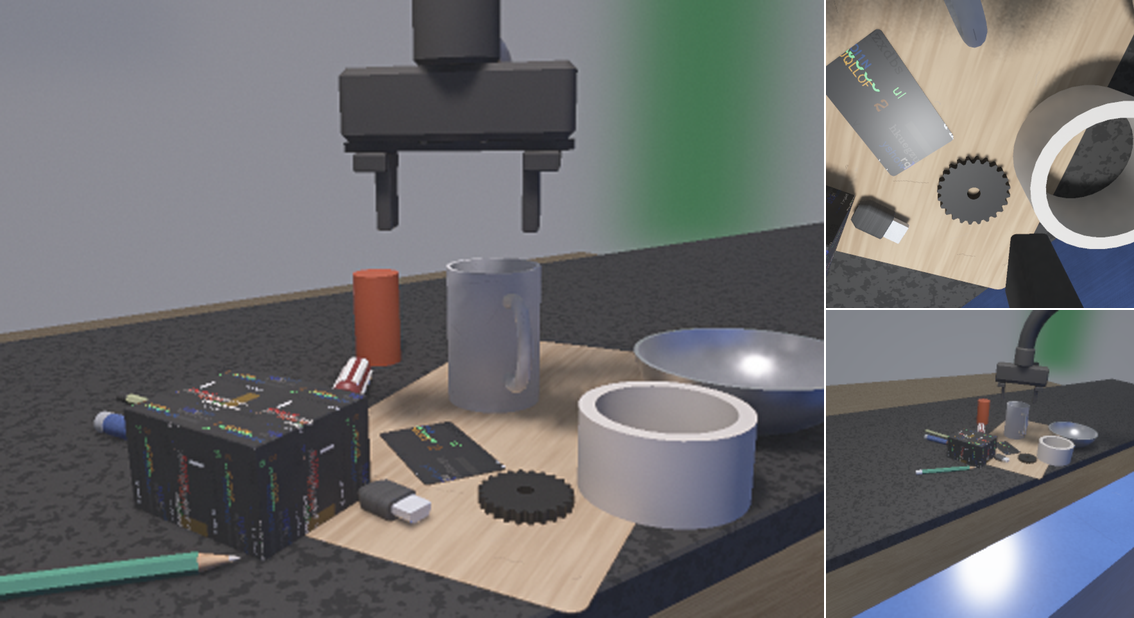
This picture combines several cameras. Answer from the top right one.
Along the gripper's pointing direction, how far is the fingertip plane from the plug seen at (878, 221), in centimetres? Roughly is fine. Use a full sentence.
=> Looking down the gripper's axis, the fingertips are behind the plug seen at (878, 221) by 13 centimetres.
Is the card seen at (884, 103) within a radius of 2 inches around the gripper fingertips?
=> no
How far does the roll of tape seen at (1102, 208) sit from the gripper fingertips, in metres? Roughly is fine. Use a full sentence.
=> From the fingertips, the distance to the roll of tape seen at (1102, 208) comes to 0.19 metres.
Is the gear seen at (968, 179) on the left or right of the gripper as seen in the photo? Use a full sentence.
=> In the photo, the gear seen at (968, 179) is found to the right of the gripper.
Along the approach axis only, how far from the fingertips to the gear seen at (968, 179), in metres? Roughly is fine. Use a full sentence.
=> The approach depth from the fingertips to the gear seen at (968, 179) is about 0.14 metres.
